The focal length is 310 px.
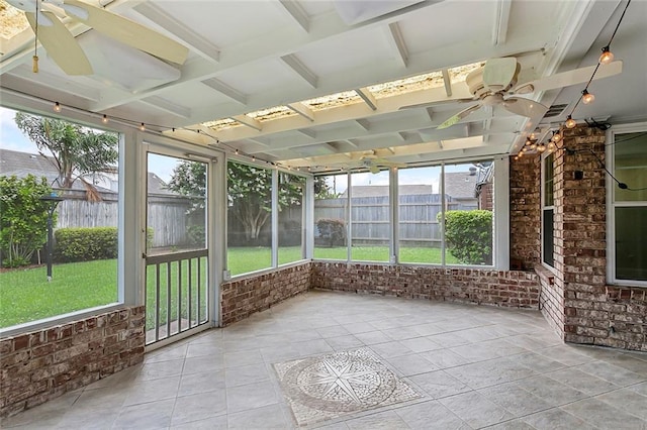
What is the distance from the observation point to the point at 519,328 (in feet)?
13.8

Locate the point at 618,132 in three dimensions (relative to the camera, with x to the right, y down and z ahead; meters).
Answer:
(3.42, -0.96, 3.62)

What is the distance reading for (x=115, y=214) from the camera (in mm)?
3268

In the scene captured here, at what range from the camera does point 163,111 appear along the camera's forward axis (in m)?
3.33

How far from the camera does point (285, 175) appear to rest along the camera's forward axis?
622 centimetres

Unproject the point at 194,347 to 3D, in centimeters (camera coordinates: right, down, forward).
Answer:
(-152, 157, 369)

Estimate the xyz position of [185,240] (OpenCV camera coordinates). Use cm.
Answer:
(-181, 34, 410)

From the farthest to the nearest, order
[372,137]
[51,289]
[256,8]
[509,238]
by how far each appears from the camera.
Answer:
[509,238]
[372,137]
[51,289]
[256,8]

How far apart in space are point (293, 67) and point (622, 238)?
13.5 ft

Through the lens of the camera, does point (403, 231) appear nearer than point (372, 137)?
No

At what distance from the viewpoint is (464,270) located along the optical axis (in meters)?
5.57

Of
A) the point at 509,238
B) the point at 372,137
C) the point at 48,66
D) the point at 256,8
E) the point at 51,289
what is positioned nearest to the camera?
the point at 256,8

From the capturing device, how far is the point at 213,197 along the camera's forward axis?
446cm

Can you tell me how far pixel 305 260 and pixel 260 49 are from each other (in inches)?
203

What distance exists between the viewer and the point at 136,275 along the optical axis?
3396 mm

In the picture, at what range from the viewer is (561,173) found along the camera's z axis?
3824 mm

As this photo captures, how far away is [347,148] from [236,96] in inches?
92.9

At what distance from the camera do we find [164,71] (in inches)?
85.7

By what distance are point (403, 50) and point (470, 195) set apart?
164 inches

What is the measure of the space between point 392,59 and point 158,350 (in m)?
3.88

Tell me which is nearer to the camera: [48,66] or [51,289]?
[48,66]

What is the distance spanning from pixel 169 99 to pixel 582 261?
16.0 ft

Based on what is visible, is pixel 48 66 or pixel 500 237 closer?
pixel 48 66
